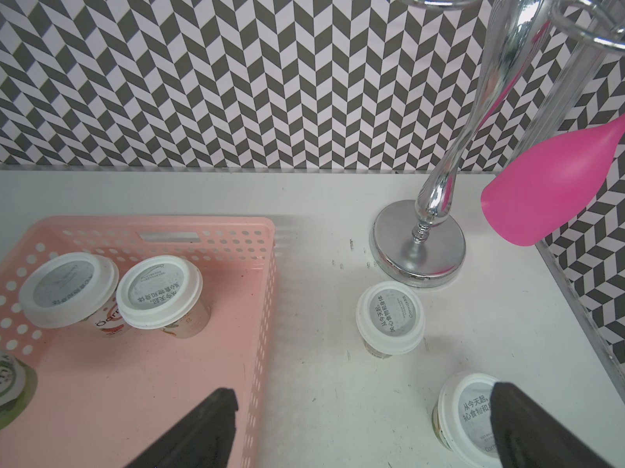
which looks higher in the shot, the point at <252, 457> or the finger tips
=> The finger tips are higher in the shot.
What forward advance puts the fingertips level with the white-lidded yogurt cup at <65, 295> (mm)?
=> The white-lidded yogurt cup at <65, 295>: 140 millimetres.
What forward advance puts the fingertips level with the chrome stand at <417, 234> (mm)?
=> The chrome stand at <417, 234>: 294 millimetres.
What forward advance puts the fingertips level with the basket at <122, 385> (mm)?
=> The basket at <122, 385>: 118 millimetres.
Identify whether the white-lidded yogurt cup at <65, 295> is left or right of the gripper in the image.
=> From what I can see, left.
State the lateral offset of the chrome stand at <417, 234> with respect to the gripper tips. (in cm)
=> I'd say 10.2 centimetres right.
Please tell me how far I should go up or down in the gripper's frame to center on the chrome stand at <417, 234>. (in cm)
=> It's 7.3 centimetres down.
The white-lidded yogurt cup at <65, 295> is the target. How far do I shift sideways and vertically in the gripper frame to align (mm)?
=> It's 273 millimetres left and 64 millimetres down.
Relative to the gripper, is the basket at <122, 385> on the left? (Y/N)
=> Y
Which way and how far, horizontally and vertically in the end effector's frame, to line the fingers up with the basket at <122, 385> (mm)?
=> The gripper should go 237 millimetres left and 156 millimetres down.
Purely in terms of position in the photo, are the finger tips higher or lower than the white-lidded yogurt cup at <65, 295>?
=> The finger tips are lower in the photo.
